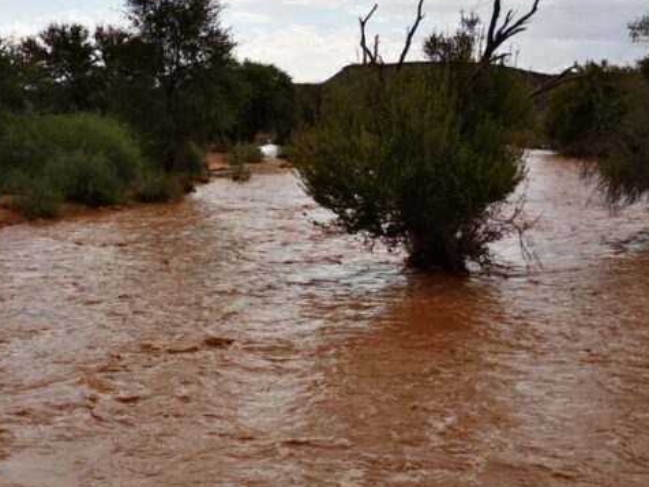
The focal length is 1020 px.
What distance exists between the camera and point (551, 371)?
913 cm

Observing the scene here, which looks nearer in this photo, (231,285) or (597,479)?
(597,479)

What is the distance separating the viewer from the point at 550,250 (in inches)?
706

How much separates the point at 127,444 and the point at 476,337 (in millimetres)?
4695

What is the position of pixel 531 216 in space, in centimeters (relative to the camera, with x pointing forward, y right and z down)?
(2391, 464, -62)

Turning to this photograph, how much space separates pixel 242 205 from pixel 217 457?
66.0 feet

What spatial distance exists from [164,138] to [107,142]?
3.62m

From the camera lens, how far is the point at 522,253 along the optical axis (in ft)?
54.2

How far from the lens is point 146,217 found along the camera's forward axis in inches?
905

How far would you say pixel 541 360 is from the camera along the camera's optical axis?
9536 millimetres

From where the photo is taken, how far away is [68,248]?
1709 cm

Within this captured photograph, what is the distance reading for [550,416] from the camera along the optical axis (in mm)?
7682

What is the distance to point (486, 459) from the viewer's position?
21.8 ft

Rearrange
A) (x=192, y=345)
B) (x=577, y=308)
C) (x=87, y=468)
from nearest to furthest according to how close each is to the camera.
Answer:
(x=87, y=468) → (x=192, y=345) → (x=577, y=308)

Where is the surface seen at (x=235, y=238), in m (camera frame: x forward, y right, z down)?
(19.04, -1.68, -0.10)

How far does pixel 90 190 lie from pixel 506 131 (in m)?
13.0

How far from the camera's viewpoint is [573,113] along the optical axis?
159ft

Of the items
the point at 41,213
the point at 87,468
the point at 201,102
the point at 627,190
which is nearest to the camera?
the point at 87,468

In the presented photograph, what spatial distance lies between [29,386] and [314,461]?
2.89 meters

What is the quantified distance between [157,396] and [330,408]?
54.1 inches

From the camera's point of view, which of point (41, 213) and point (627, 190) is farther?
point (41, 213)

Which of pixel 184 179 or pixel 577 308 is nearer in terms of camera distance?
pixel 577 308

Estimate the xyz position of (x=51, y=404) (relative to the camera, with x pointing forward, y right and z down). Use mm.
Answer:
(7662, -2097, 1238)
